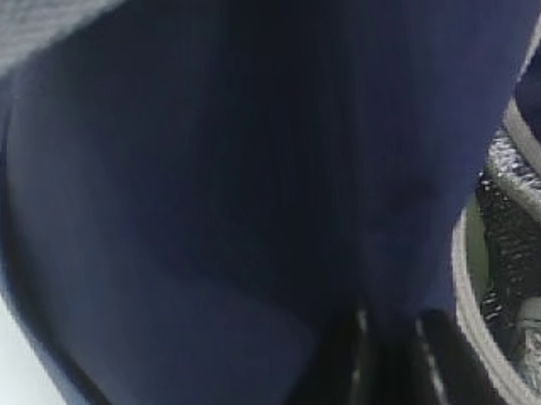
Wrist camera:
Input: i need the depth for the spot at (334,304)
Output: around 11.7 cm
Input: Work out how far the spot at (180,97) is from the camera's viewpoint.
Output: around 12.1 cm
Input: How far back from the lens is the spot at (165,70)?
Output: around 11.9 cm
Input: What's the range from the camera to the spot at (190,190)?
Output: around 12.6 cm
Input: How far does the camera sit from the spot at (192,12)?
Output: around 11.4 cm
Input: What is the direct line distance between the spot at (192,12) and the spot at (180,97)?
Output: around 1.3 cm
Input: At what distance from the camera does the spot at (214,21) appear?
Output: around 11.4 cm
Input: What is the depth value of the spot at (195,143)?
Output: around 12.3 cm
